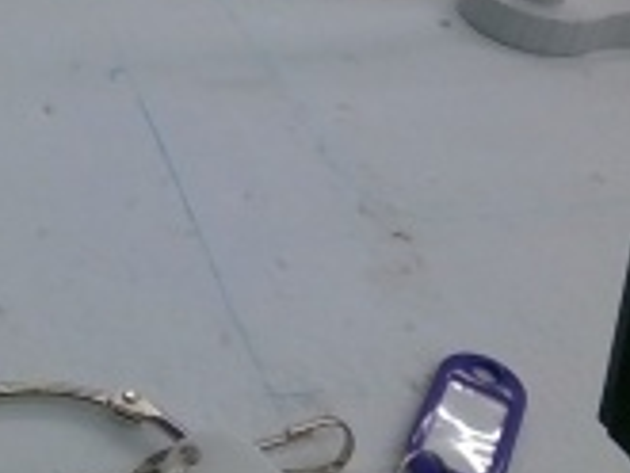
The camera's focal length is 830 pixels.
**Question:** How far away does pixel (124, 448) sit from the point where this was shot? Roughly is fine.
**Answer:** 19cm

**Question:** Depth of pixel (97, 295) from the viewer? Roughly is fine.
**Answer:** 22cm

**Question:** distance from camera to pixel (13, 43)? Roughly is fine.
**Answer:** 29cm

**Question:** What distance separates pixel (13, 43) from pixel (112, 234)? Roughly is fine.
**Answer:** 11cm

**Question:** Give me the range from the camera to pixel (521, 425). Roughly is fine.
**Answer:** 22cm

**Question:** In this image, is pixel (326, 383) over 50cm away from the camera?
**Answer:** nope

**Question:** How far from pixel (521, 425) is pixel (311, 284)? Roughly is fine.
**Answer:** 6cm

